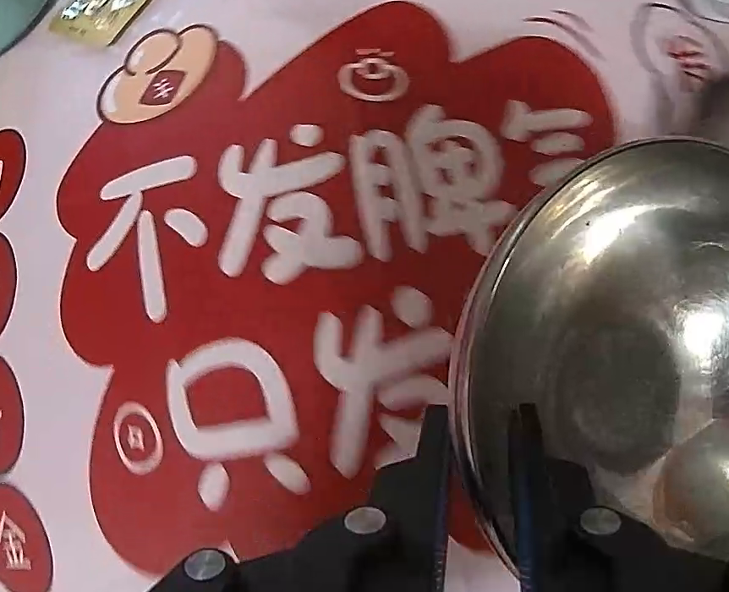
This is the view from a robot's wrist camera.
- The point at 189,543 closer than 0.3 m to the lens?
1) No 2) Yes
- 2
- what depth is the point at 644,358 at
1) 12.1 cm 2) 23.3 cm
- 1
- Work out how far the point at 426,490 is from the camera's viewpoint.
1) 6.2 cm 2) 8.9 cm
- 2
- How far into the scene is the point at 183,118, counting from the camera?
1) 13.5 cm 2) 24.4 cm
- 2
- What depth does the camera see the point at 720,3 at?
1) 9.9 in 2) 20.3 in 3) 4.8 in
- 1
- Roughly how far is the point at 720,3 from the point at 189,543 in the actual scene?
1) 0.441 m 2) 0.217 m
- 1
